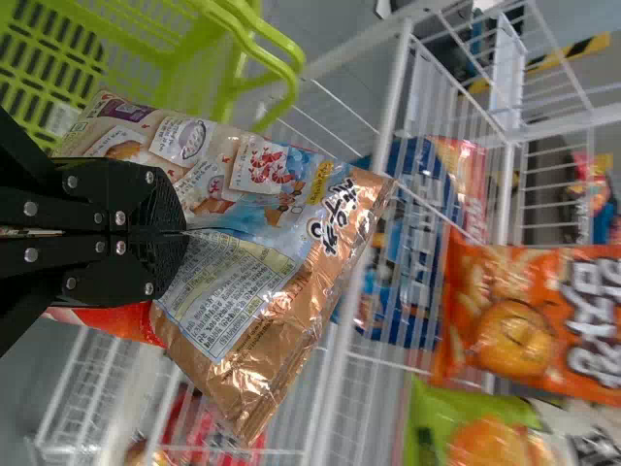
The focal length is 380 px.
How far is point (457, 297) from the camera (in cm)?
38.2
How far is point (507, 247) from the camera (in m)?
0.385
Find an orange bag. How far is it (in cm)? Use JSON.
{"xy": [534, 315], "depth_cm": 34.9}
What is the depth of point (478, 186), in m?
0.494
